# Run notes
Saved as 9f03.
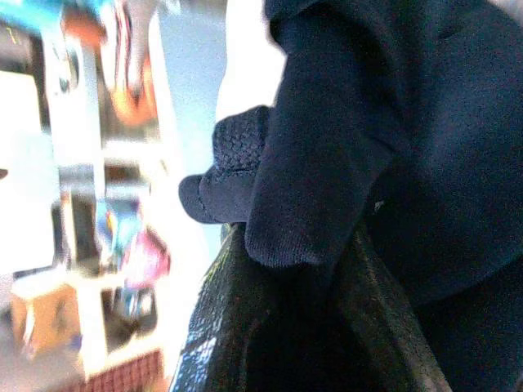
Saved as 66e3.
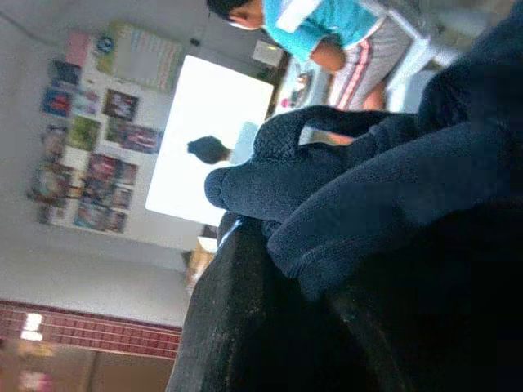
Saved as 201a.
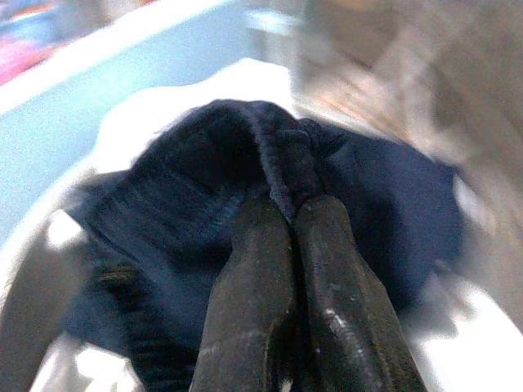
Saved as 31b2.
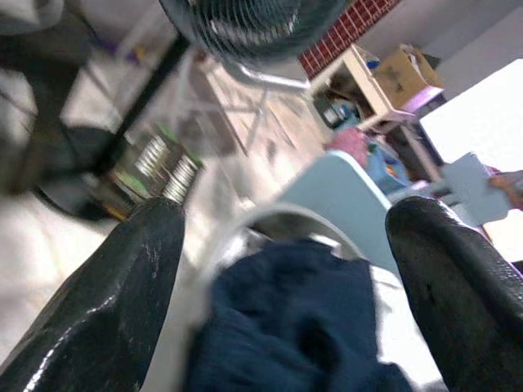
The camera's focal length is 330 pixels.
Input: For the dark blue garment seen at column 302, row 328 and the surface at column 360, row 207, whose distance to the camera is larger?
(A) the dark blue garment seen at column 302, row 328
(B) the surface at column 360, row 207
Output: B
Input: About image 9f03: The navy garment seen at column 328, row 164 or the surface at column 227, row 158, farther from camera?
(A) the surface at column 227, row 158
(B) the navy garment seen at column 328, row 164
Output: A
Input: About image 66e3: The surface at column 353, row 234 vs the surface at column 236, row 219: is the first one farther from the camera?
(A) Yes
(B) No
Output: B
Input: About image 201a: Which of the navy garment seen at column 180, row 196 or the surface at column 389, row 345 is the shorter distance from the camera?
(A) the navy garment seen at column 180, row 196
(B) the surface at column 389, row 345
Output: B
